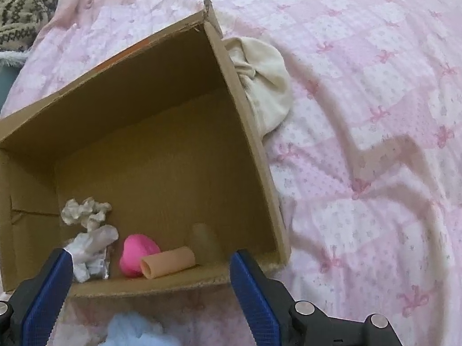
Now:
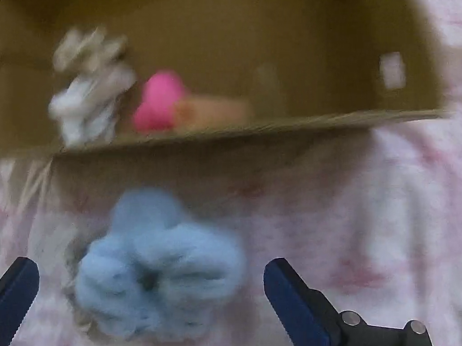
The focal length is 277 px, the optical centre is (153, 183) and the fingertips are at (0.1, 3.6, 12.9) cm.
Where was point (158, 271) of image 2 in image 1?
out of view
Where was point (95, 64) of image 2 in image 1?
[89, 226]
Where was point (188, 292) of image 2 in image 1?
out of view
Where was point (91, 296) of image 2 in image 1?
out of view
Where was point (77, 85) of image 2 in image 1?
[79, 239]
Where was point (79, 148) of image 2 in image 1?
[84, 296]
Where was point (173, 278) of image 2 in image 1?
out of view
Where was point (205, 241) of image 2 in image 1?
[155, 343]
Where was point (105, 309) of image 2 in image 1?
out of view
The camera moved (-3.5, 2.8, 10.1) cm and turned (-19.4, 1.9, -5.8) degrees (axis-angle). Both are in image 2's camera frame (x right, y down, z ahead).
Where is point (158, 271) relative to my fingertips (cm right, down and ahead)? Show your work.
In image 1: out of view, so can't triangulate
Depth ≈ 12.3 cm
Right of the camera ≈ 0.2 cm
Down from the camera ≈ 4.1 cm
From the fingertips = (right, down, depth) − fingertips = (0.2, 4.1, 12.3) − (0.1, 3.6, 12.9) = (0.1, 0.5, -0.6) cm
Would the fingertips close on that exact spot? yes
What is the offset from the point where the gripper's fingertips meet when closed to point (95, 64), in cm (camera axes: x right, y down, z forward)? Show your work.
In image 1: (89, 226)
Lens distortion: too large to triangulate
Depth ≈ 19.2 cm
Right of the camera ≈ -4.4 cm
Down from the camera ≈ -8.9 cm
From the fingertips = (right, down, depth) − fingertips = (-4.4, -8.9, 19.2) − (0.1, 3.6, 12.9) = (-4.5, -12.5, 6.3) cm
Would the fingertips close on that exact spot? no
